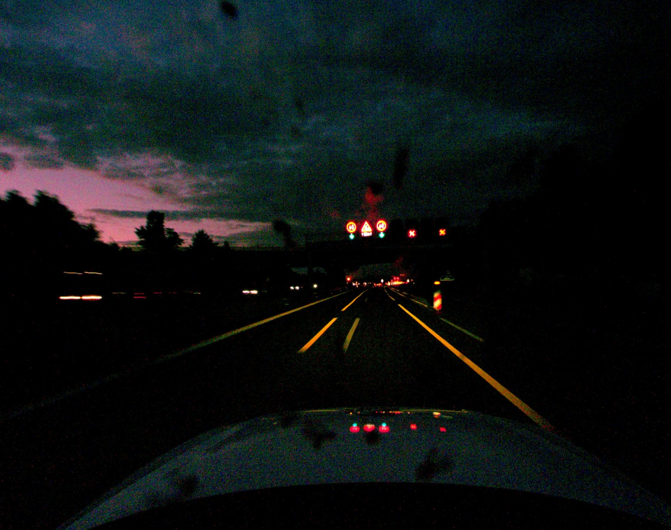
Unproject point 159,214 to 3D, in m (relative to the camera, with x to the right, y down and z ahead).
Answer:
(-36.97, -10.53, 75.63)

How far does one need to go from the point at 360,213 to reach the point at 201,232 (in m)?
52.8

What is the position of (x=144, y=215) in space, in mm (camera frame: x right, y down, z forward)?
(-39660, -10184, 75025)

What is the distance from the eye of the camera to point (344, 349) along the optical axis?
300 inches

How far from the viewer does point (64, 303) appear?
3419 cm

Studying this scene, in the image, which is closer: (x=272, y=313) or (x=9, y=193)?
(x=272, y=313)

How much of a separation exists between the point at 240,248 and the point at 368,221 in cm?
2924

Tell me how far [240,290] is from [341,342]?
66.9 metres

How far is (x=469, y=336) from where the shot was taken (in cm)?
868

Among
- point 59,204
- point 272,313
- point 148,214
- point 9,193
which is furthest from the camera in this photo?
point 148,214

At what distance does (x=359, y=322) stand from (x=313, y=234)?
29.0m

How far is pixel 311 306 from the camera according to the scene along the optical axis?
21.6 metres

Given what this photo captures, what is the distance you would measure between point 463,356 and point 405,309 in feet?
39.1

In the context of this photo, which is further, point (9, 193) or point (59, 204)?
point (59, 204)

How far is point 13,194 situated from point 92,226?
8.11 m

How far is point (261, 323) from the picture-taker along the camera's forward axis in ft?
43.2

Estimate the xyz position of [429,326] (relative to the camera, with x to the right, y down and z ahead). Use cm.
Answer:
(324, 208, 1103)

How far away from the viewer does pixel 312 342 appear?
28.2 feet

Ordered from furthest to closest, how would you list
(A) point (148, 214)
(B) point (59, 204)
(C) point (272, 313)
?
(A) point (148, 214) > (B) point (59, 204) > (C) point (272, 313)

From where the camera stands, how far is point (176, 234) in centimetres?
7501

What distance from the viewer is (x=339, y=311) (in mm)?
18248

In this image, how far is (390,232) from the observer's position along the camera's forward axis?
39328mm
